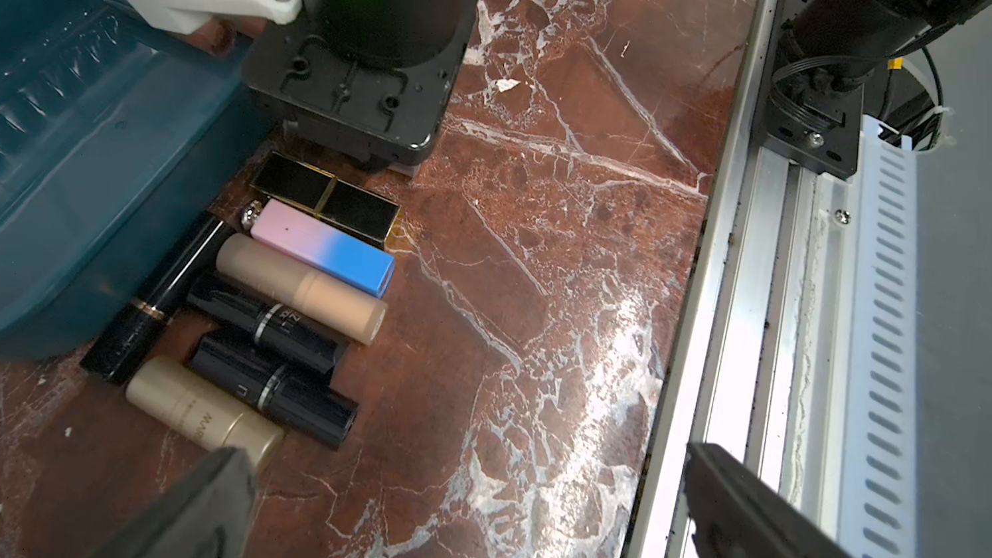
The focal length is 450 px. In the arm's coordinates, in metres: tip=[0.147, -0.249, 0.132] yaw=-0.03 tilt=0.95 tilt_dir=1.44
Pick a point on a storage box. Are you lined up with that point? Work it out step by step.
Storage box: pixel (4, 130)
Going straight down, the gripper lands at: (427, 461)
Offset right in the image ≈ -0.232 m
Offset up in the image ≈ 0.148 m
Image right, in the arm's axes = (cos(yaw), sin(yaw)) = (cos(-0.03), sin(-0.03)) = (1.000, -0.030)
Image up, in the arm's axes = (-sin(yaw), cos(yaw)) = (0.030, 1.000)
Move = offset right × image right + offset up × image up = -0.232 × (1.000, -0.030) + 0.148 × (0.030, 1.000) = (-0.228, 0.155) m
Goal = tip + move = (0.147, -0.249) + (-0.228, 0.155) = (-0.081, -0.094) m
Length of the move = √((-0.228)² + 0.155²) = 0.276 m
Lined up (within 0.02 m)? 0.276 ≥ 0.02, so no
